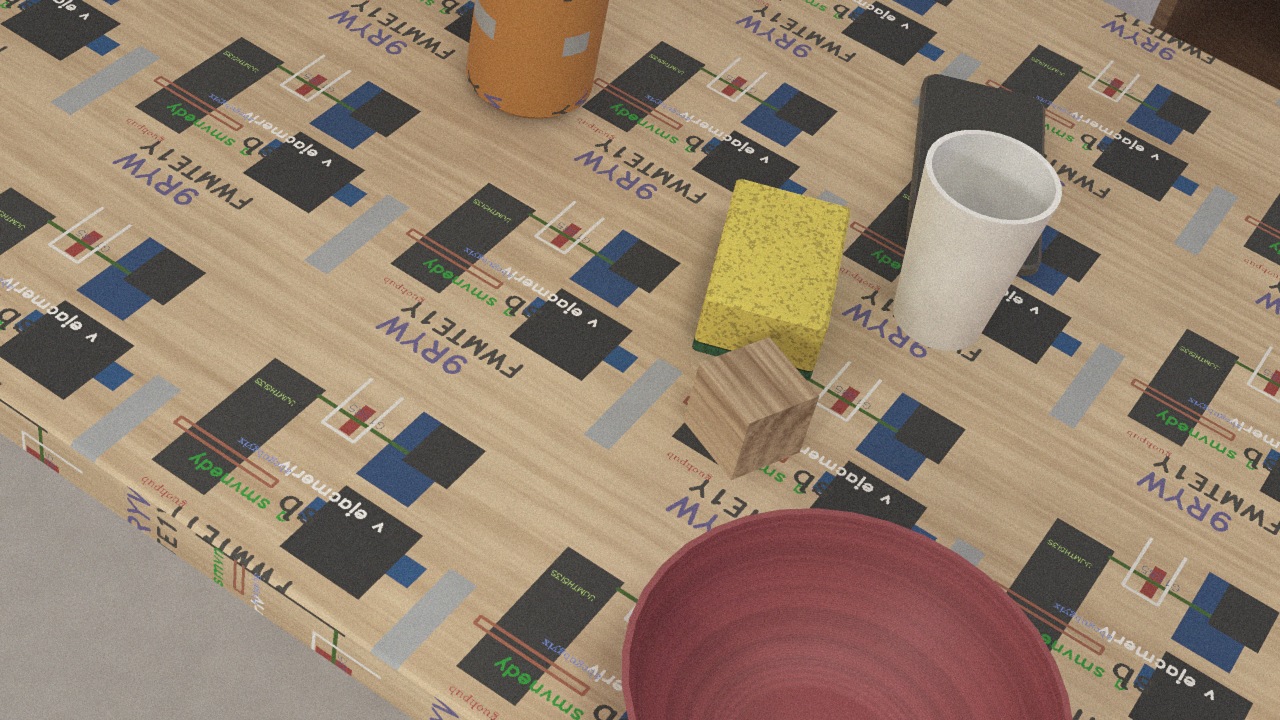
Q: Distance of the block at column 750, row 408 from the lens, in mm? Reply in plain English.
A: The depth is 912 millimeters.
Q: How long is it, the cup, in mm? Reply in plain English.
A: 113 millimeters, roughly.
Q: I want to know how far the cup is from the camera. Answer in mm. Reply in plain English.
A: 957 millimeters or so.
Q: Grasp planning: width of the sponge at column 774, row 274, in mm? Reply in plain English.
A: About 61 millimeters across.
Q: For a 40 millimeters opening, is the block at column 750, row 408 narrow enough? Reply YES or NO.
A: NO
Q: Width of the cup please. Answer in mm. Reply in plain English.
A: Approximately 59 millimeters.
